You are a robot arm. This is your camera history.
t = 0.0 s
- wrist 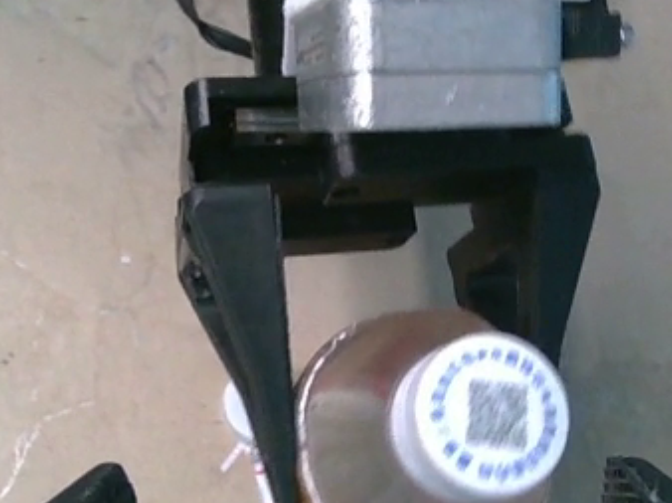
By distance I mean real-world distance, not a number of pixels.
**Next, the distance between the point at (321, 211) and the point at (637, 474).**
14.8 centimeters.

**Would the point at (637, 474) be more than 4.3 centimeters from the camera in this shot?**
Yes.

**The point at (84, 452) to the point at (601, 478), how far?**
26.7 centimeters.

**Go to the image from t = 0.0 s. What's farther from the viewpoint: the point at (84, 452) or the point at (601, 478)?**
The point at (601, 478).

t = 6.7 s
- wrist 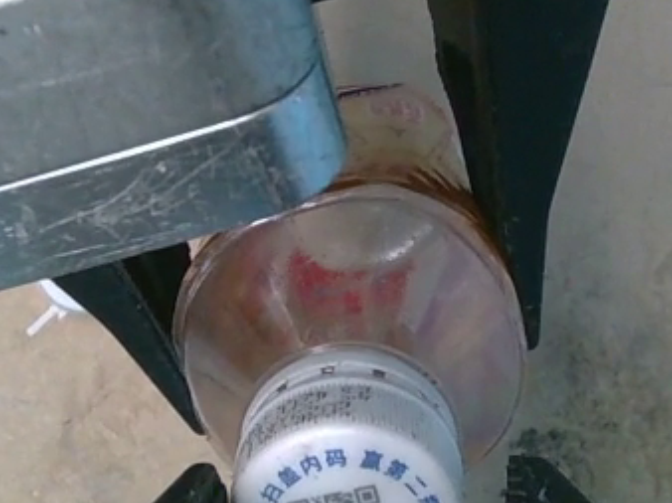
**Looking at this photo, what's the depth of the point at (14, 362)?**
32.0 centimeters.

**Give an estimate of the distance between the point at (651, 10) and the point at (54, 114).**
49.1 centimeters.

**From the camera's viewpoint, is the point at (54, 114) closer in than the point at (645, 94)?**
Yes.

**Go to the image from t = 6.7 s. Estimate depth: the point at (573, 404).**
41.3 centimeters.

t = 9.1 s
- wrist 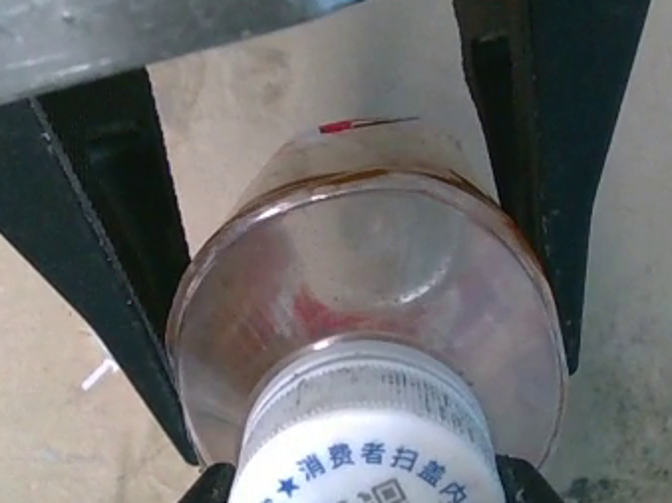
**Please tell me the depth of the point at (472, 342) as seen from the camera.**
11.4 centimeters.

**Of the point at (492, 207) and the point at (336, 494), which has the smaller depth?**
The point at (336, 494).

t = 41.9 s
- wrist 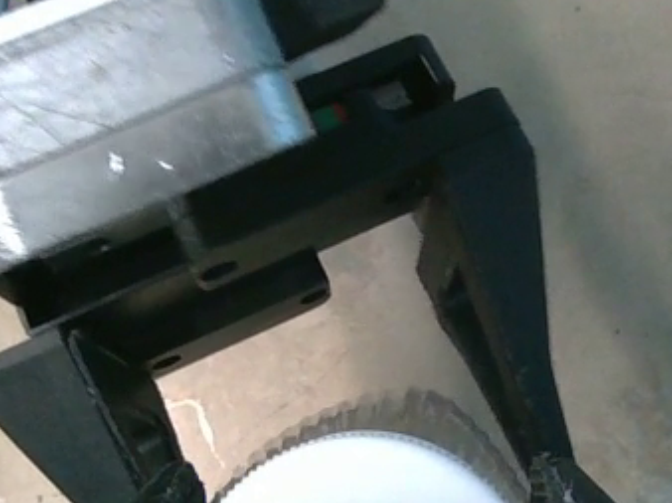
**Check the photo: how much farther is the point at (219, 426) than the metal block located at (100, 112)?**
21.6 centimeters.

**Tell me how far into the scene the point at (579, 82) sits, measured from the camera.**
34.5 centimeters.

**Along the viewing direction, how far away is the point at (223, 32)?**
8.7 centimeters.

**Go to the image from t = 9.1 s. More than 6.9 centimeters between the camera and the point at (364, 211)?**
Yes.

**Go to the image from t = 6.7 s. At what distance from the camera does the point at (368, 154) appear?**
14.6 centimeters.

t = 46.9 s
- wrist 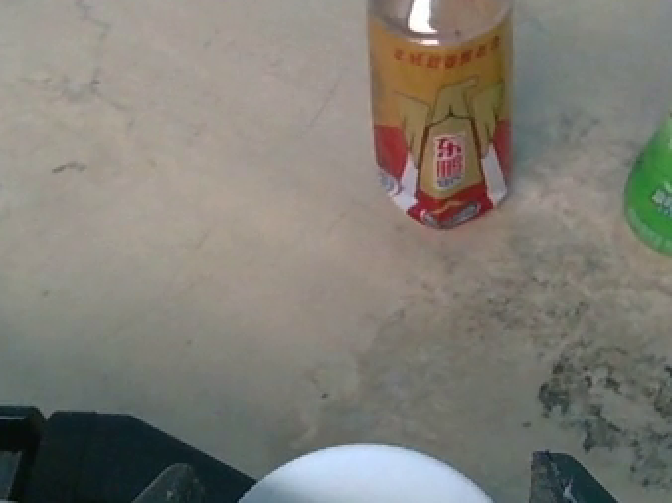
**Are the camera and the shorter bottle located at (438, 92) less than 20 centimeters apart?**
No.

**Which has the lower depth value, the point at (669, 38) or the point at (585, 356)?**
The point at (585, 356).

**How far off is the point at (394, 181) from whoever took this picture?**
44.0 centimeters.

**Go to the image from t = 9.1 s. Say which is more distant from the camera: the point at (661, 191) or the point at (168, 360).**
The point at (661, 191).

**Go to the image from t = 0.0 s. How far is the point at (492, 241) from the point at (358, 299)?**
20.5 centimeters.

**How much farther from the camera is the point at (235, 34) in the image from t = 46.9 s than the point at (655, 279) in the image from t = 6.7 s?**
11.9 centimeters.

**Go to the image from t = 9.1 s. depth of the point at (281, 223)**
11.6 centimeters.

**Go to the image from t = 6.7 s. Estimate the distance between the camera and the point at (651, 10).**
46.9 centimeters.

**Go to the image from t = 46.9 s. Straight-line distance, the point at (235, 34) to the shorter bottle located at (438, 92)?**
25.5 centimeters.

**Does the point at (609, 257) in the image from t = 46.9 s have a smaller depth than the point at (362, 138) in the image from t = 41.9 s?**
No.

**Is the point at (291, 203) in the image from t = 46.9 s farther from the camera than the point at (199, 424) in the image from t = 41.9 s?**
Yes.

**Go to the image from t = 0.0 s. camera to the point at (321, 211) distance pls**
22.3 centimeters.

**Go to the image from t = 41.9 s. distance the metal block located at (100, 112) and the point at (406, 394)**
22.4 centimeters.

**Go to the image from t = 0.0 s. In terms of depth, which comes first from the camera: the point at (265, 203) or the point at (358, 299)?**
The point at (265, 203).

